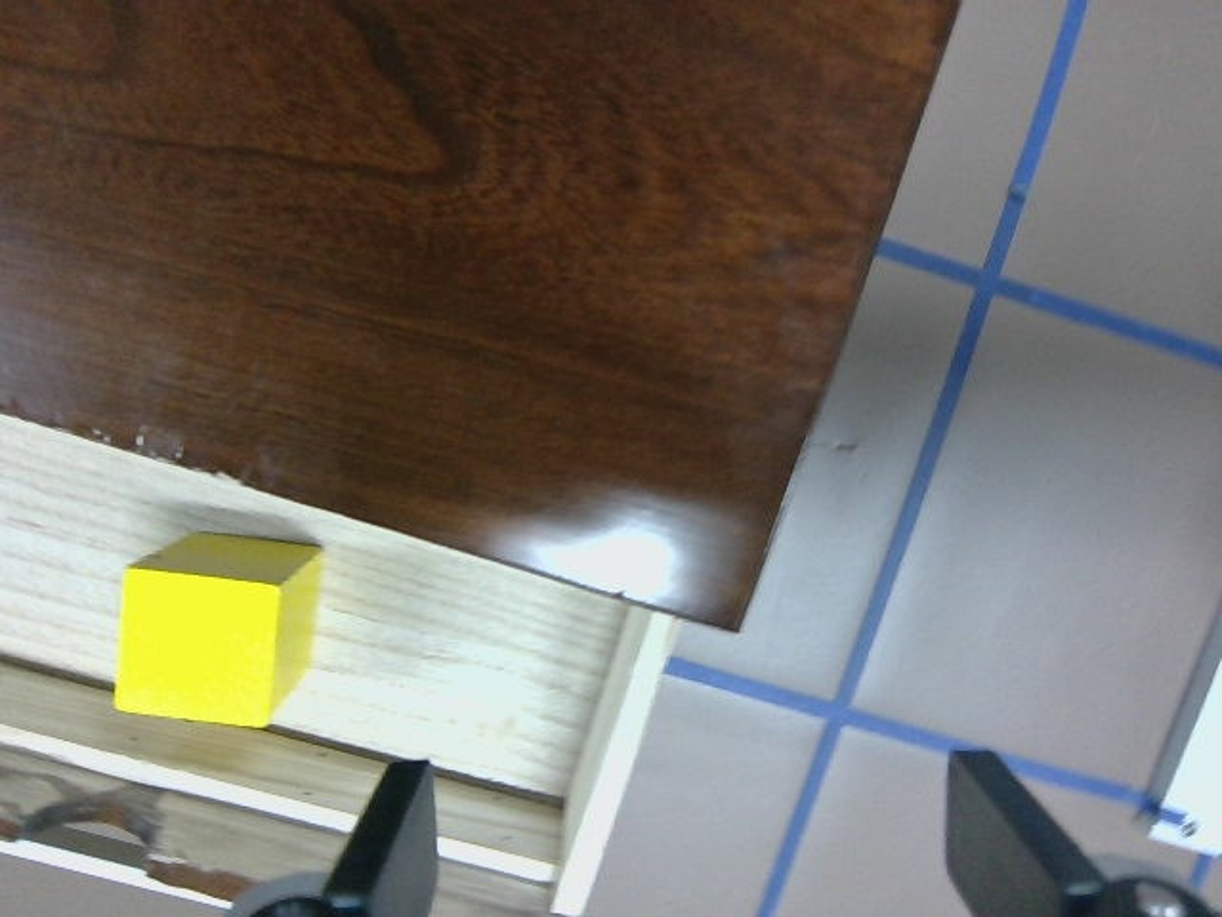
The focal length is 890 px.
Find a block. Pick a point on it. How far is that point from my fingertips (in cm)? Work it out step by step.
Where the fingertips would meet: at (685, 779), depth ≈ 16.0 cm
Block: at (218, 606), depth ≈ 28.6 cm
Forward = object depth - fingertip depth = 28.6 - 16.0 = 12.6 cm
Right of the fingertips ≈ -14.1 cm
Down from the fingertips ≈ -1.1 cm
Straight-line distance = √(forward² + right² + down²) = √(12.6² + (-14.1)² + (-1.1)²) = 18.9 cm
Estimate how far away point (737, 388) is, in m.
0.248
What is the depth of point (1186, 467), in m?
0.480
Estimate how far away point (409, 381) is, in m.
0.242
